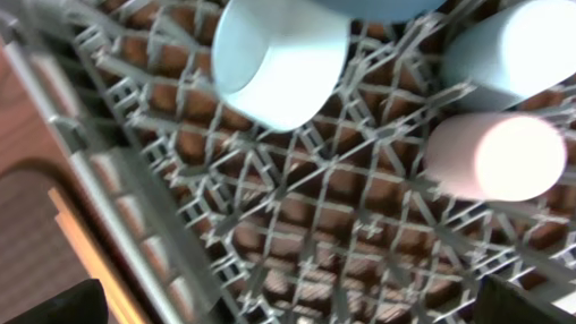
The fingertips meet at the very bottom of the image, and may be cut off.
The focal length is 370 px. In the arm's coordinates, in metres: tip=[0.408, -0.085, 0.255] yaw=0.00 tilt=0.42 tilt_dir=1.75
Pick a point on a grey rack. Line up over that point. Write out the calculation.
Grey rack: pixel (296, 245)
Spot straight below the gripper: (311, 208)
Offset right in the image ≈ -0.014 m
Offset up in the image ≈ -0.035 m
Image right, in the arm's axes = (cos(yaw), sin(yaw)) = (cos(0.00), sin(0.00)) = (1.000, 0.000)
Image up, in the arm's axes = (-sin(yaw), cos(yaw)) = (0.000, 1.000)
Move = offset right × image right + offset up × image up = -0.014 × (1.000, 0.000) + (-0.035) × (0.000, 1.000) = (-0.014, -0.035) m
New position = tip + move = (0.408, -0.085) + (-0.014, -0.035) = (0.394, -0.120) m
Length of the move = √((-0.014)² + (-0.035)²) = 0.038 m
Lined up before moving (within 0.02 m)? 0.038 ≥ 0.02, so no
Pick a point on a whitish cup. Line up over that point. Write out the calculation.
Whitish cup: pixel (281, 35)
Spot straight below the gripper: (311, 208)
Offset right in the image ≈ -0.017 m
Offset up in the image ≈ 0.123 m
Image right, in the arm's axes = (cos(yaw), sin(yaw)) = (cos(0.00), sin(0.00)) = (1.000, 0.000)
Image up, in the arm's axes = (-sin(yaw), cos(yaw)) = (0.000, 1.000)
Move = offset right × image right + offset up × image up = -0.017 × (1.000, 0.000) + 0.123 × (0.000, 1.000) = (-0.017, 0.123) m
New position = tip + move = (0.408, -0.085) + (-0.017, 0.123) = (0.391, 0.038) m
Length of the move = √((-0.017)² + 0.123²) = 0.124 m
Lined up before moving (within 0.02 m)? 0.124 ≥ 0.02, so no
